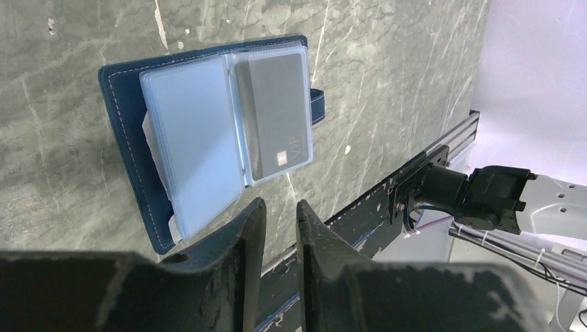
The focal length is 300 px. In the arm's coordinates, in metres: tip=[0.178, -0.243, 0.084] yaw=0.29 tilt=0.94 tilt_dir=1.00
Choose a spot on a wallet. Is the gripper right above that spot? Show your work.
Wallet: at (129, 90)
Going straight down, the gripper lands at: (216, 173)
Offset right in the picture ≈ -0.047 m
Offset up in the picture ≈ 0.054 m
Picture right, in the arm's axes = (cos(yaw), sin(yaw)) = (cos(0.29), sin(0.29)) = (0.958, 0.286)
Picture up, in the arm's axes = (-sin(yaw), cos(yaw)) = (-0.286, 0.958)
Move = offset right × picture right + offset up × picture up = -0.047 × (0.958, 0.286) + 0.054 × (-0.286, 0.958) = (-0.060, 0.038) m
Goal = tip + move = (0.178, -0.243) + (-0.060, 0.038) = (0.118, -0.205) m
Length of the move = √((-0.060)² + 0.038²) = 0.071 m
Lined up (within 0.02 m)? 0.071 ≥ 0.02, so no
